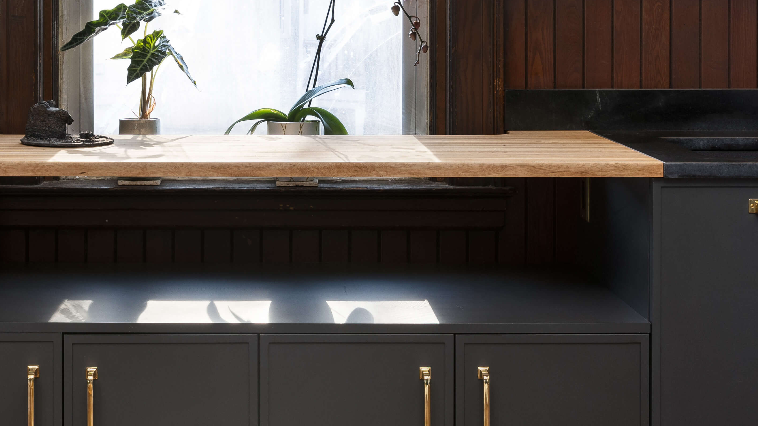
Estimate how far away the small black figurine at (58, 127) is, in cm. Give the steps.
Opposite edges: (23, 134), (113, 142)
Real span ≈ 20.0 cm
Span in the image = √((113 - 23)² + (142 - 134)²) = 90 px
Focal length ≈ 1090 px
Depth = focal length · real span / span in the image = 1090 · 20.0 / 90 = 242.2 cm
